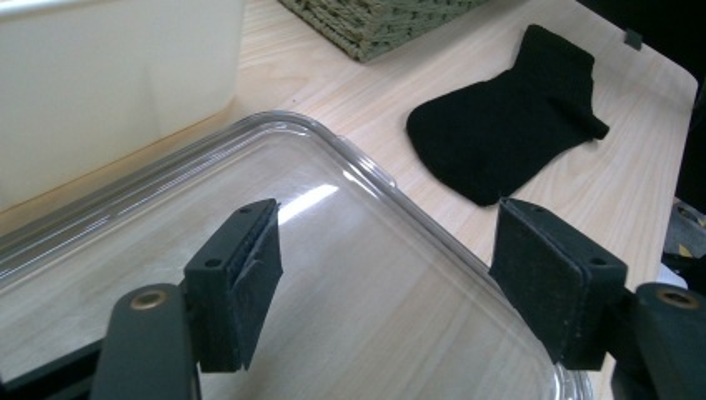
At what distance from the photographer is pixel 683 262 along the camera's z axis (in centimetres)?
114.0

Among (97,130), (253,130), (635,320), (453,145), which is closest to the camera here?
(635,320)

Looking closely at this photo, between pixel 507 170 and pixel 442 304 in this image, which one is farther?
pixel 507 170

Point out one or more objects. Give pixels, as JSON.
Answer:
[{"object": "clear tray", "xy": [350, 157]}]

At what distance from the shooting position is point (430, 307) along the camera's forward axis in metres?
0.162

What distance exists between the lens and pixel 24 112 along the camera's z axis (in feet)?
0.362

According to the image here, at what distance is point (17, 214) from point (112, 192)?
31mm

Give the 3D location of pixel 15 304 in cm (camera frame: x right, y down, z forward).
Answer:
(-11.3, 3.5, 12.0)

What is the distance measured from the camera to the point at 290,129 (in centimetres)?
19.8

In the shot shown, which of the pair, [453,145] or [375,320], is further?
[453,145]

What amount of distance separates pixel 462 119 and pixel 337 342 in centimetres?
16.7

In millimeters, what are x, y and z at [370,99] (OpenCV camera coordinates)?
(11, -65, 233)

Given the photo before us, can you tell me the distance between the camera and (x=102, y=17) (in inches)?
4.20

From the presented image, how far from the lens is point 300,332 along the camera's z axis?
0.141 m

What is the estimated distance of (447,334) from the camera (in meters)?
0.157

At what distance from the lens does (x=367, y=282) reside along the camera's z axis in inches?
6.32

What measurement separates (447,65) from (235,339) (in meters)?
0.267

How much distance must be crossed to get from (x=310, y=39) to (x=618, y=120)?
0.272 m
